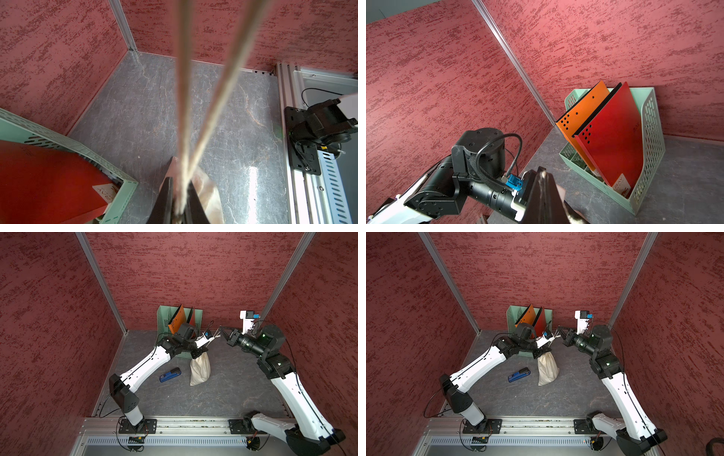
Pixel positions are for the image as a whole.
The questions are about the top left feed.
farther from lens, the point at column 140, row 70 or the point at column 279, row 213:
The point at column 140, row 70.
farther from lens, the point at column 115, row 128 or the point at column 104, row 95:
The point at column 104, row 95.
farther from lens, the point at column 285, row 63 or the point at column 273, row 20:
The point at column 285, row 63.
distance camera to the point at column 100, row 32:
528 millimeters.
